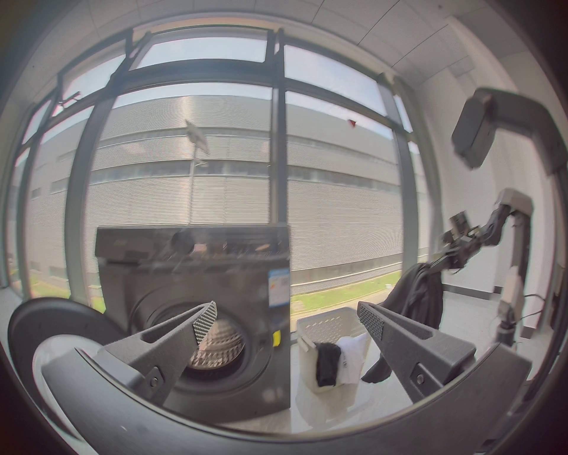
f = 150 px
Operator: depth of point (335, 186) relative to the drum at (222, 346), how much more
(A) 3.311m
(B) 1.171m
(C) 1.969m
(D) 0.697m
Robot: D
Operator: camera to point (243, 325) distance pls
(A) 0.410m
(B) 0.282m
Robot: A
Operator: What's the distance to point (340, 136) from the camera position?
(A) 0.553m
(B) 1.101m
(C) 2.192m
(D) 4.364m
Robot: B
